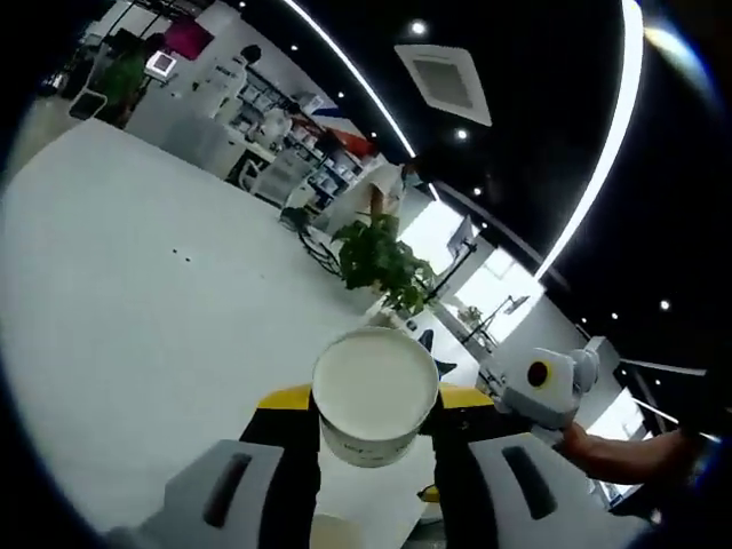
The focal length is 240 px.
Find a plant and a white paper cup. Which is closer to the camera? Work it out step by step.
Plant: at (374, 260), depth ≈ 71.7 cm
White paper cup: at (374, 378), depth ≈ 9.1 cm
Compare the depths: 9.1 < 71.7
Answer: white paper cup
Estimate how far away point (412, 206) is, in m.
6.267
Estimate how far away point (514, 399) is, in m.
0.182
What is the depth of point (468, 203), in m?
5.093
